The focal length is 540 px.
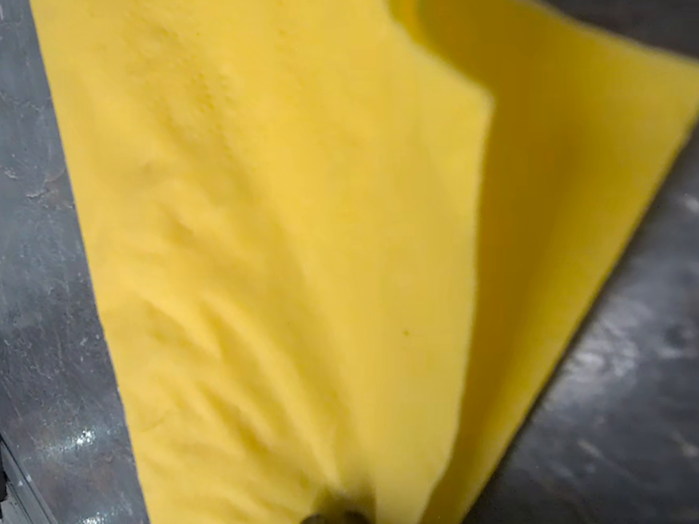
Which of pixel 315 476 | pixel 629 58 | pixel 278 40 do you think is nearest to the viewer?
pixel 629 58

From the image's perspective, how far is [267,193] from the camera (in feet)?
0.273

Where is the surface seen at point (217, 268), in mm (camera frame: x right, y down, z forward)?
(-24, 1, 96)

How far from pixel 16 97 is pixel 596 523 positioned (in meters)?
0.193

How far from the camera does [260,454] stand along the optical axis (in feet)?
0.337

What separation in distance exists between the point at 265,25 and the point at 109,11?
0.042 m

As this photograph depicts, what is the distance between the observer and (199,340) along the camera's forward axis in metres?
0.106

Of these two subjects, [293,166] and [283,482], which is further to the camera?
[283,482]

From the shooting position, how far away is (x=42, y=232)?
0.181 metres

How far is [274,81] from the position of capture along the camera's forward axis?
7.5cm

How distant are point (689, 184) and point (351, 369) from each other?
1.97 inches

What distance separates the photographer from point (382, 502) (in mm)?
85

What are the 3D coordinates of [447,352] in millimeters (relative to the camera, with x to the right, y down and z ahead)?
(13, 11, 70)

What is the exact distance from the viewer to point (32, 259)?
0.197 m

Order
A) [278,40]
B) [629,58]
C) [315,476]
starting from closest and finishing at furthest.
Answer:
1. [629,58]
2. [278,40]
3. [315,476]

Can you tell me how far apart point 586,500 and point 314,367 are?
42 mm

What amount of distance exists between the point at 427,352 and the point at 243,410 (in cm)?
4.6

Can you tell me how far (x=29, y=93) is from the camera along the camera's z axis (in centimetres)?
16.2

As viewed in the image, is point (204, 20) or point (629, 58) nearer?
point (629, 58)

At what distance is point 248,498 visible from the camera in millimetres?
108

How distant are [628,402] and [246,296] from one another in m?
0.060

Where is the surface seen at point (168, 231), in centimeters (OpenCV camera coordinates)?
(-3.5, -0.6, 10.2)
